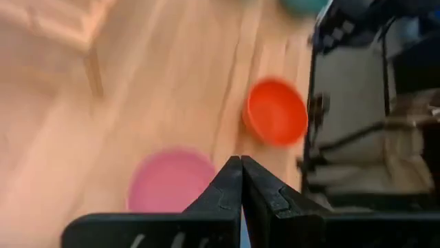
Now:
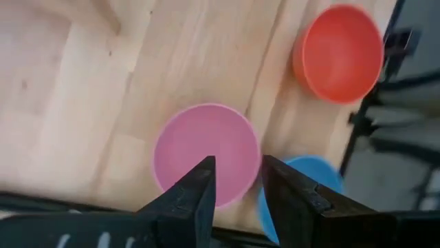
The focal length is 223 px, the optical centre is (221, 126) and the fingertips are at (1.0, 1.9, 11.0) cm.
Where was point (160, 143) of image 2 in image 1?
[134, 186]
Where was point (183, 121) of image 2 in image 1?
[156, 165]
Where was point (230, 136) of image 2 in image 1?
[198, 178]
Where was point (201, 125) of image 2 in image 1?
[172, 170]
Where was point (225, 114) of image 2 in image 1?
[193, 156]
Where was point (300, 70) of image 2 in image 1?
[250, 124]
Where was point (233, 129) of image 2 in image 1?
[200, 170]
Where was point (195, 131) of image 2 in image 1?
[167, 175]
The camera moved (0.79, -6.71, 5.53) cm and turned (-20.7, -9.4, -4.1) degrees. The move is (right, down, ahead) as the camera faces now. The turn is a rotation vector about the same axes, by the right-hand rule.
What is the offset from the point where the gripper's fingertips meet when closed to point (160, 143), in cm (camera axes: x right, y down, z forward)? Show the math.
In image 1: (134, 186)
Lens distortion: small
Without the rotation = (134, 186) rotated by (20.7, 9.4, 4.1) degrees = (175, 98)
Parallax in y = 98 - 143 = -45 px
Pixels from centre = 98 - 126 = -28 px
Depth = (focal length * move down - pixels from centre * move ahead) / parallax = (223 * (-6.71) - (-28) * 5.53) / (-45) = (-1496.33 - (-154.84)) / (-45) = -1341.49 / (-45) = 29.8 cm
Right of the camera ≈ -8.3 cm
Down from the camera ≈ 2.3 cm
Offset = (right, down, depth) - fingertips = (-8.3, 2.3, 29.8) - (1.0, 1.9, 11.0) = (-9.3, 0.4, 18.8) cm
If I closed now, would that point be between the fingertips? no
